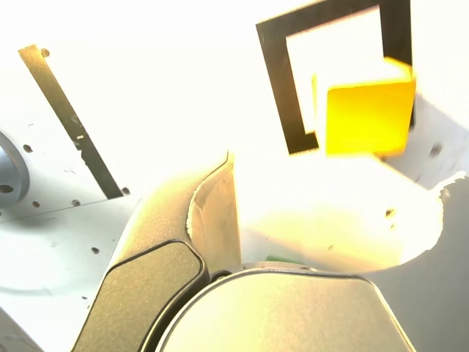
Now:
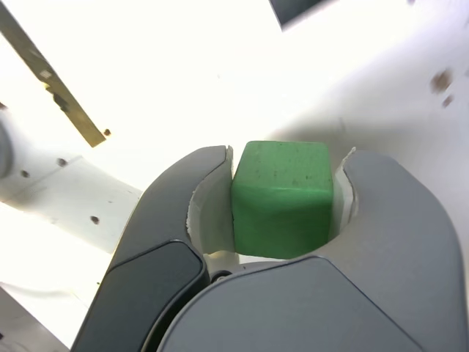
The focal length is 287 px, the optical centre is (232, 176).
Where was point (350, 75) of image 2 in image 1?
[331, 195]
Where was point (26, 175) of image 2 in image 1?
[37, 205]
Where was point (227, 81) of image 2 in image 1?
[238, 178]
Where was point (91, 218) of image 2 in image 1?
[92, 248]
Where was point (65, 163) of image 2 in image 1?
[79, 205]
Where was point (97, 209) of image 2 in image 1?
[100, 243]
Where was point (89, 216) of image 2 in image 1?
[91, 247]
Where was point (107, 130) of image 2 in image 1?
[125, 189]
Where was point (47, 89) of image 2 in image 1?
[76, 146]
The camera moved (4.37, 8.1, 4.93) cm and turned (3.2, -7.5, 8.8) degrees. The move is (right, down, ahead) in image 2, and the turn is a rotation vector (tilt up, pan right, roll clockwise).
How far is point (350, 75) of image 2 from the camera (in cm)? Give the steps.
Same point in image 1: (331, 195)
Lens distortion: small
With the camera's turn undone = (331, 195) rotated by (-3.2, 7.5, -8.8) degrees = (379, 193)
Shift in y = 193 − 75 = 118 px
Pixels from centre = 193 − 176 = 17 px
Depth = (focal length × move down − pixels from centre × move ahead) ÷ shift = (287 × 8.1 − 17 × 4.93) ÷ 118 = (2324.7 − 83.81) ÷ 118 = 2240.89 ÷ 118 = 19.0 cm
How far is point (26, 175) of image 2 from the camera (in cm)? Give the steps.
Same point in image 1: (37, 205)
Lens distortion: small
With the camera's turn undone = (37, 205) rotated by (-3.2, 7.5, -8.8) degrees = (93, 243)
Shift in y = 243 − 175 = 68 px
Pixels from centre = 243 − 176 = 67 px
Depth = (focal length × move down − pixels from centre × move ahead) ÷ shift = (287 × 8.1 − 67 × 4.93) ÷ 68 = (2324.7 − 330.31) ÷ 68 = 1994.39 ÷ 68 = 29.3 cm
